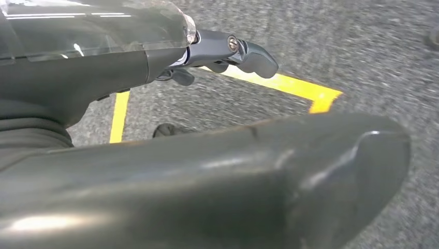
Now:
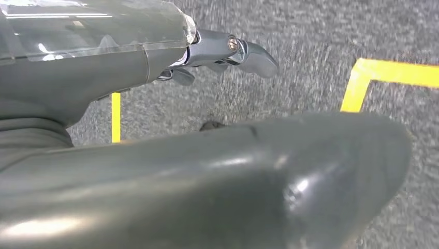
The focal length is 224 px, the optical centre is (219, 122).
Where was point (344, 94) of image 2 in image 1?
hidden
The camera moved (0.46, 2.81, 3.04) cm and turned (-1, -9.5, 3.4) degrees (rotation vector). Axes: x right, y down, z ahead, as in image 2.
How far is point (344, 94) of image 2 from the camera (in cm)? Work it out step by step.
Match in image 1: hidden, so can't triangulate
Estimated depth ≈ 18.2 cm
